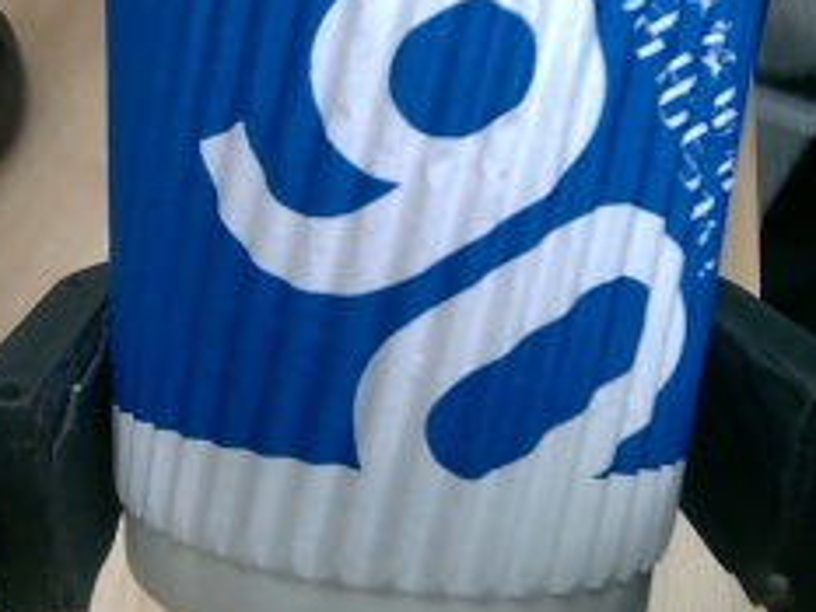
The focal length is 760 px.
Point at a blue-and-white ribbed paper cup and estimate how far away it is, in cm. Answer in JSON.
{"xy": [436, 29], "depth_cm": 5.3}
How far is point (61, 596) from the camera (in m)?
0.07
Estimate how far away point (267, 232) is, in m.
0.06
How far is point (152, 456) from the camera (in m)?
0.07
